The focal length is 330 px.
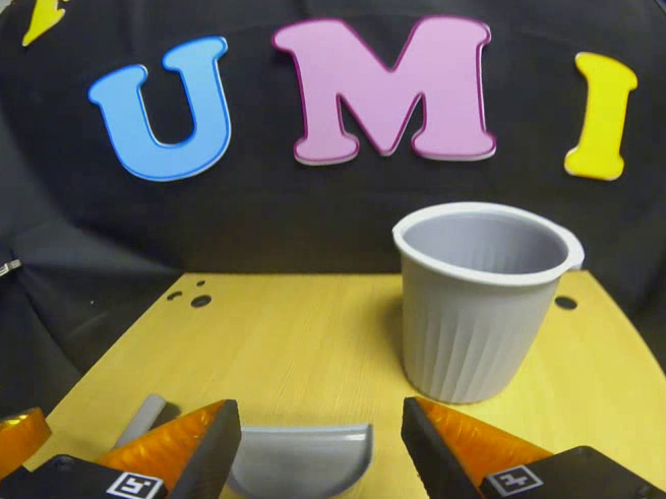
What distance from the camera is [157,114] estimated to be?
47.9cm

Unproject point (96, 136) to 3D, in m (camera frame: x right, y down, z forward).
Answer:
(-0.482, -0.278, 0.503)

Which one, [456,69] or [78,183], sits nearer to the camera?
[456,69]

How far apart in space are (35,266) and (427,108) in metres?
1.050

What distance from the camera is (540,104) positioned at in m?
0.377

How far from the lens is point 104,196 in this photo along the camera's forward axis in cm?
58.5

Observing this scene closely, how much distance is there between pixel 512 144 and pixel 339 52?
12.05 inches

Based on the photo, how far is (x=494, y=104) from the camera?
1.303ft

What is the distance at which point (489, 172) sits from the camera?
1.547 feet

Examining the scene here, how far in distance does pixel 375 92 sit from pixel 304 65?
11.6cm

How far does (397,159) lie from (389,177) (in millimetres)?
37

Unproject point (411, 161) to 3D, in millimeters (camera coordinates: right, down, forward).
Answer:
(125, -160, 490)

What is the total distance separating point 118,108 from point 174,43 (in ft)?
0.604

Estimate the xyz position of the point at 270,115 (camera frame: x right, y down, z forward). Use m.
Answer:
(-0.095, -0.243, 0.470)

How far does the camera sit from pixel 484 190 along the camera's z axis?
1.621 ft

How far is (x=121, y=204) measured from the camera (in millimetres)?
596

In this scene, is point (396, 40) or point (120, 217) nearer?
point (396, 40)

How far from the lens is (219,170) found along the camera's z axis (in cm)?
53.7

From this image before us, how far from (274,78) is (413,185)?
295 mm

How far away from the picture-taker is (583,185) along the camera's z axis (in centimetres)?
44.9
